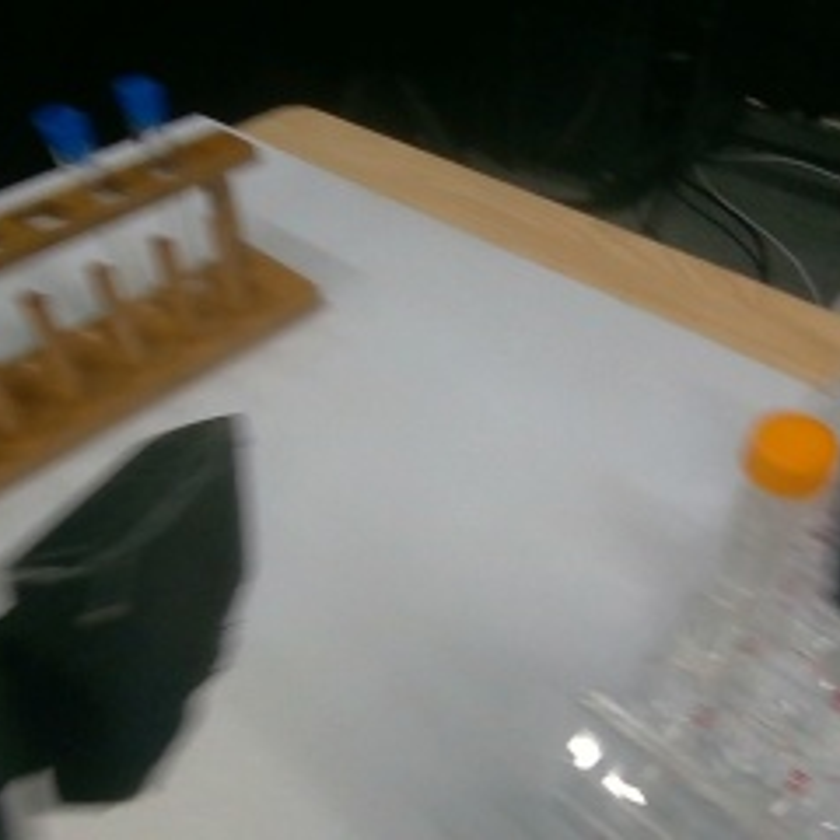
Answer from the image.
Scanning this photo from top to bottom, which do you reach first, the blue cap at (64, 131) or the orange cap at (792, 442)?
The blue cap
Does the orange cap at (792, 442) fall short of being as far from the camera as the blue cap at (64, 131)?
Yes
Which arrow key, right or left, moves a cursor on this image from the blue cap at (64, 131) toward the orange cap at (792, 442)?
Right
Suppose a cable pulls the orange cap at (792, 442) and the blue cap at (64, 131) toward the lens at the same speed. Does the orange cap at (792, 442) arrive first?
Yes
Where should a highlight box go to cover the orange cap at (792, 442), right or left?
Right
